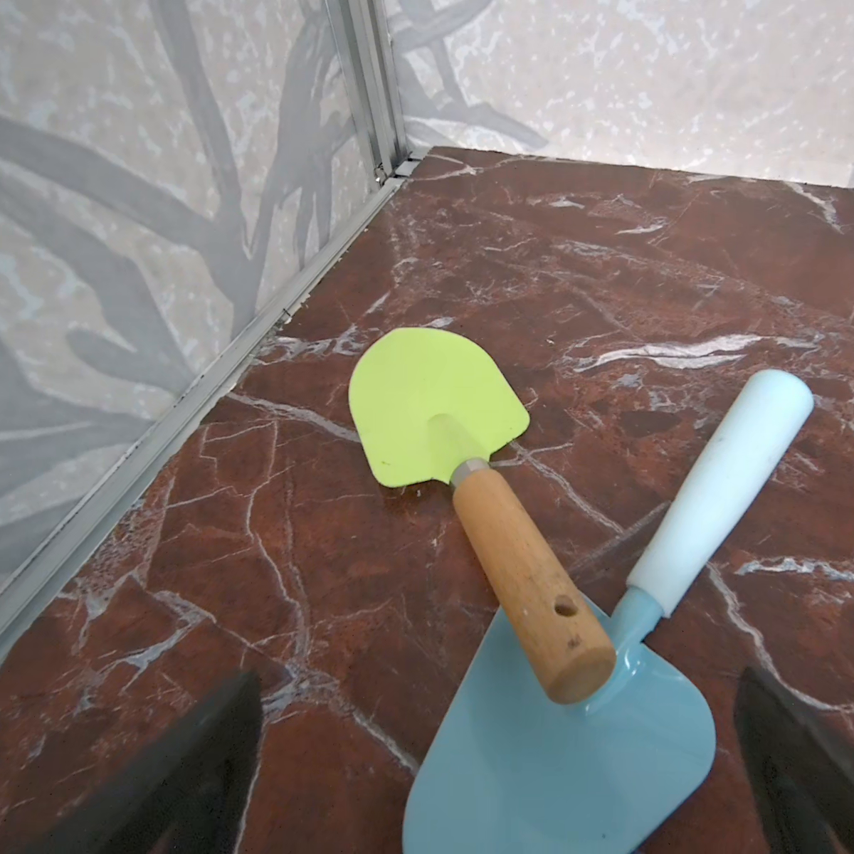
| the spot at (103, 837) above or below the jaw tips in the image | Below. |
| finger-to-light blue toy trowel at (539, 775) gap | 5.1 cm. |
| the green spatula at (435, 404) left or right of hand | Left. |
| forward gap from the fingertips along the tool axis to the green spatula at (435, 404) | 14.1 cm. |
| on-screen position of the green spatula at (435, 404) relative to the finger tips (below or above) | Above. |
